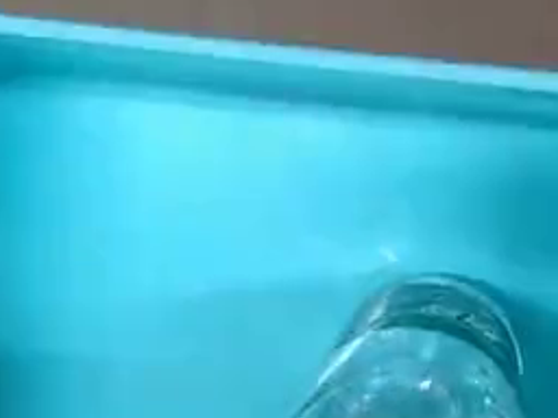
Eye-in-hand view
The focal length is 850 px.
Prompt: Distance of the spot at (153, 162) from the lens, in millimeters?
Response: 290 mm

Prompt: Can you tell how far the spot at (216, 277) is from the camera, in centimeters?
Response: 29.1 cm

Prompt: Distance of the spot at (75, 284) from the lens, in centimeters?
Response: 29.9 cm

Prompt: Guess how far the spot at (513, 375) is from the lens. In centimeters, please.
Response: 22.9 cm

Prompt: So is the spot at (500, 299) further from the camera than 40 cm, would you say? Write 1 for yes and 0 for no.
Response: 0

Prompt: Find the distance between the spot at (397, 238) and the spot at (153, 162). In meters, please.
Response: 0.084 m

